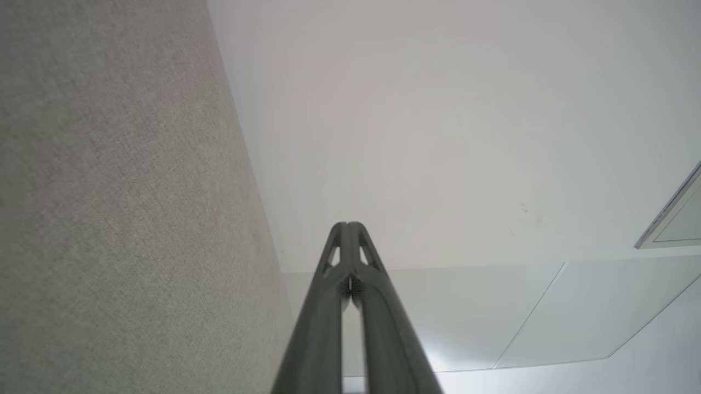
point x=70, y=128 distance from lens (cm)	14
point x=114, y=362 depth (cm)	16
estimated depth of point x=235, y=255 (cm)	33
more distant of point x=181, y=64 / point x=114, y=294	point x=181, y=64
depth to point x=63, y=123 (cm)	13
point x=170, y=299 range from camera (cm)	21
